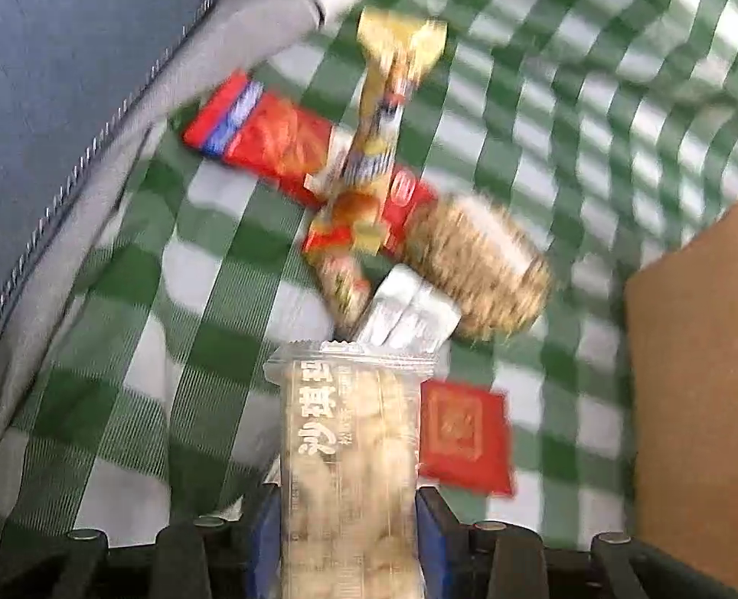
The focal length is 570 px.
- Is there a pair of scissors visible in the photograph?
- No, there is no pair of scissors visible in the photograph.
- Camera-to-yellow-ended wrapper at (382, 104) range?
- ~24.4 cm
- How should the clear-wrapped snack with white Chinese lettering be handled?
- It should be held with a gentle, even grip so that its contents are not crushed and its wrapper is not torn.
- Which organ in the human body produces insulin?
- The pancreas produces insulin in the human body.
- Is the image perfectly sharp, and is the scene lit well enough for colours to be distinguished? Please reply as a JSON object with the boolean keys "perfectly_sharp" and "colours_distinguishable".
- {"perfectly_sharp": false, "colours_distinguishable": true}
- Which is more close to camera, the green-and-white checked cloth at (635, 4) or the red packet at (282, 142)?
- the red packet
